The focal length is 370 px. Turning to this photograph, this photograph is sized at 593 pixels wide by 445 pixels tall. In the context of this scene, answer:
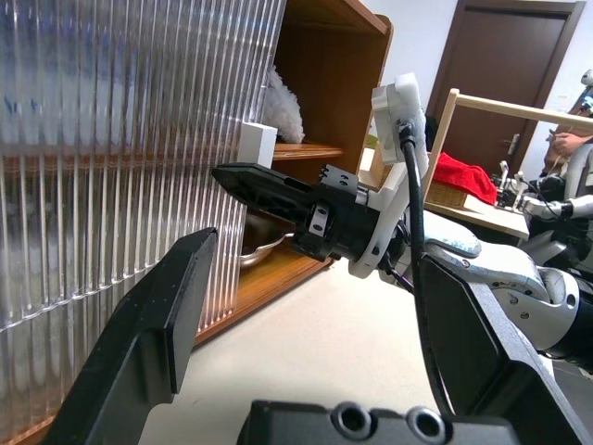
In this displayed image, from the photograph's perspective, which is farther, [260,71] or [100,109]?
[260,71]

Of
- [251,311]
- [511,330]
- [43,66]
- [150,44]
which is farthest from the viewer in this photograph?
[251,311]

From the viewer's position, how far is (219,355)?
0.329 m

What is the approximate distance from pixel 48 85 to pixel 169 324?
5.92 inches

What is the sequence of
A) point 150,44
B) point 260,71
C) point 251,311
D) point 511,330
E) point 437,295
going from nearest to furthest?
point 511,330 < point 437,295 < point 150,44 < point 260,71 < point 251,311

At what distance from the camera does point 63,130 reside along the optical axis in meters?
0.172

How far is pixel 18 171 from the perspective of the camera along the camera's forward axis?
163 millimetres

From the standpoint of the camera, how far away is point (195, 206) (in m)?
0.264

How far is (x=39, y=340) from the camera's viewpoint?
19.5 centimetres

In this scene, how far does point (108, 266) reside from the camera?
0.712 ft

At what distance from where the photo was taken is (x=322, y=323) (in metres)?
0.412

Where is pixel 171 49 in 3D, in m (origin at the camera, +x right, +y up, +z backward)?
(-0.071, 0.100, -0.207)

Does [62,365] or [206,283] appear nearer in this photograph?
[206,283]

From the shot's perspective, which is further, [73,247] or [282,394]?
[282,394]

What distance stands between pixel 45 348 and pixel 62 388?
0.104 feet

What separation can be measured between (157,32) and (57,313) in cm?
16.4

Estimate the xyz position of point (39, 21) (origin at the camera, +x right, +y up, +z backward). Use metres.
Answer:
(-0.108, 0.085, -0.151)

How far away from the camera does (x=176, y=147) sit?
0.763ft

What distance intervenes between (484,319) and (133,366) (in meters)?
0.071

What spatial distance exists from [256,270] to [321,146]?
17.5 cm

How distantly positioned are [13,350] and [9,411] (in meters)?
0.034

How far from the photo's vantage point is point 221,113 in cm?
25.7

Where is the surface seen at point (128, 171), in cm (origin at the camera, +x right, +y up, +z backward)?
(-9.7, 3.1, -20.8)
